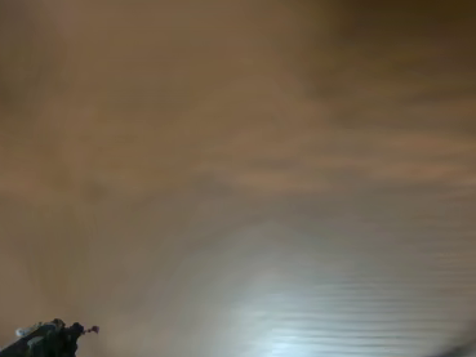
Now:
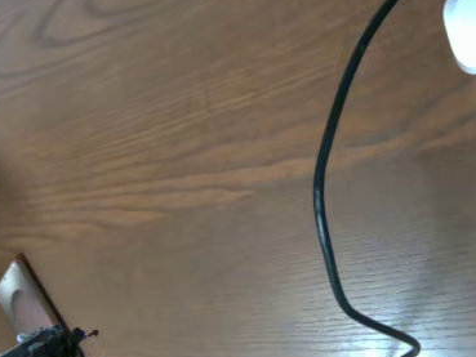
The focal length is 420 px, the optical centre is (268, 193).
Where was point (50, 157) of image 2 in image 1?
[107, 58]
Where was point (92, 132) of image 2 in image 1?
[209, 32]
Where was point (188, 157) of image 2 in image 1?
[404, 110]
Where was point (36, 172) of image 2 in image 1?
[68, 77]
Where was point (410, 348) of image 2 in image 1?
out of view
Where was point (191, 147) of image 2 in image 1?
[412, 95]
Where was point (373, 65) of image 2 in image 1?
out of view
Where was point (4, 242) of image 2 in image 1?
out of view
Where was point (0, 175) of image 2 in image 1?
out of view
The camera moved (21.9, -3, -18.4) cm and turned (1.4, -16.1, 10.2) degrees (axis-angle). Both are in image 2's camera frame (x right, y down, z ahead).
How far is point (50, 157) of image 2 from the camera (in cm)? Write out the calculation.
In image 1: (107, 58)
Lens distortion: small
With the camera's turn undone = (107, 58) rotated by (-1.4, 16.1, -10.2) degrees = (214, 96)
Shift in x = 214 - 50 = 164 px
Pixels from centre = 214 - 268 = -54 px
Depth = (focal length * move right - pixels from centre * move ahead) / shift = (420 * 21.9 - (-54) * (-18.4)) / 164 = (9198 - 993.6) / 164 = 8204.4 / 164 = 50.0 cm
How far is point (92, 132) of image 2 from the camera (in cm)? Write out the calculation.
In image 1: (209, 32)
Lens distortion: small
With the camera's turn undone = (209, 32) rotated by (-1.4, 16.1, -10.2) degrees = (301, 47)
Shift in x = 301 - 92 = 209 px
Pixels from centre = 301 - 268 = 33 px
Depth = (focal length * move right - pixels from centre * move ahead) / shift = (420 * 21.9 - 33 * (-18.4)) / 209 = (9198 - (-607.2)) / 209 = 9805.2 / 209 = 46.9 cm
